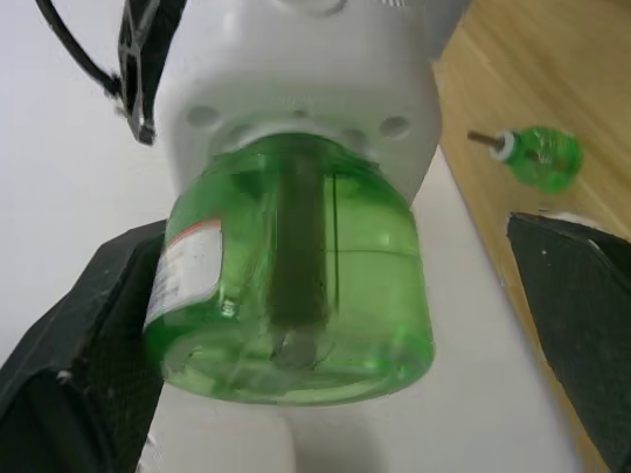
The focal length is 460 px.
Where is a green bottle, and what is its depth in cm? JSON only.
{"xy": [543, 157], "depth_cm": 30.4}
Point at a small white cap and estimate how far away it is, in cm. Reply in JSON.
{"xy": [503, 154], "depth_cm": 31.0}
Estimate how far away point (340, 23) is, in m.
0.08
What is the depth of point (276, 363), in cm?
7.2
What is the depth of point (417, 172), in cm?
9.5
